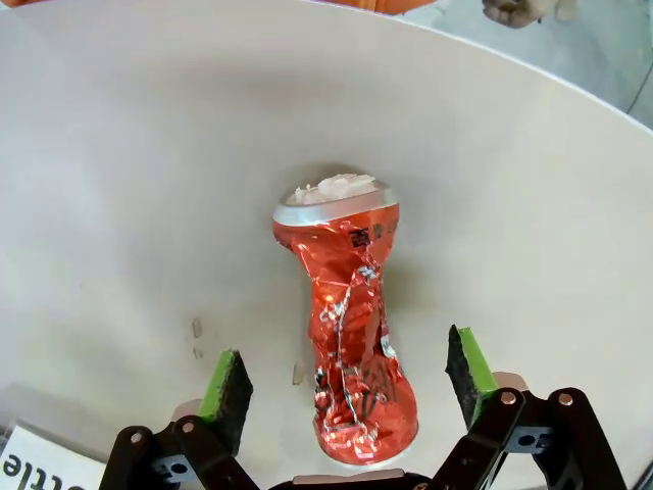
distance from camera to the beige table located at <134, 152> = 157 mm.
the crushed red can located at <347, 326> depth from viewpoint = 138 mm.
point <136, 381> camera depth = 183 mm.
sensor-to-point <97, 51> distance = 143 mm.
farther from lens, point <30, 321> or point <123, 22> = Point <30, 321>.
distant one of point <231, 131>, point <638, 244> = Point <638, 244>.
depth at point <140, 258> = 168 mm.
